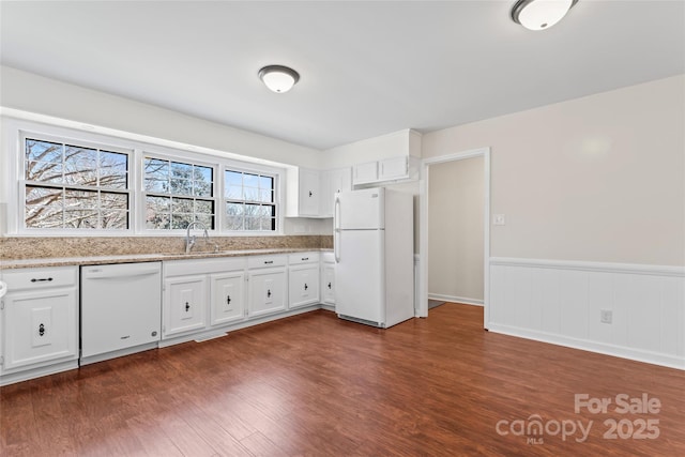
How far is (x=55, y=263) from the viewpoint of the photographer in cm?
253

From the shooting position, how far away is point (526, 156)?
11.6 feet

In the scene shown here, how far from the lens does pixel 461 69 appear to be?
2645 millimetres

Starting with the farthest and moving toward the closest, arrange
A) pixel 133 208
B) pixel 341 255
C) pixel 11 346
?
1. pixel 341 255
2. pixel 133 208
3. pixel 11 346

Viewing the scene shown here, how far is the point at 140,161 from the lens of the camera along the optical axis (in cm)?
358

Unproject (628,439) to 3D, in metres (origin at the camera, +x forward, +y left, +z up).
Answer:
(1.75, -1.56, -1.15)

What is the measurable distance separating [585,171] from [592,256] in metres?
0.83

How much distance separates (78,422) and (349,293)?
2.81m

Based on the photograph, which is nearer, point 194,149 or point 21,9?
point 21,9

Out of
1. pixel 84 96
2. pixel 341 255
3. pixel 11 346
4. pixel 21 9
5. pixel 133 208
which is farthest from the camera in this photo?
pixel 341 255

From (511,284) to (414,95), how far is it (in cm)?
230

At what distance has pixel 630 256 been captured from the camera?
9.66 feet

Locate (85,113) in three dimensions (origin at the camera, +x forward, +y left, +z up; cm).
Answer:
(296, 237, 105)

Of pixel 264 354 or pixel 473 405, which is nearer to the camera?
pixel 473 405

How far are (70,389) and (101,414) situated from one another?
1.90 feet

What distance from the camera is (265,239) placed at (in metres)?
4.77

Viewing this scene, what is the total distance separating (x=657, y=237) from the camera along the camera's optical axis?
283 centimetres

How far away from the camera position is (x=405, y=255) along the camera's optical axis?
13.7 feet

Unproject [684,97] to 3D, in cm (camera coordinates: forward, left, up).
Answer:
(274, -291, 111)

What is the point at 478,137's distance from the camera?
12.7ft

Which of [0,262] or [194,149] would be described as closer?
[0,262]

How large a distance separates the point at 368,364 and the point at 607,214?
2.65m

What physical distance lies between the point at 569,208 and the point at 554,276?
0.71 meters
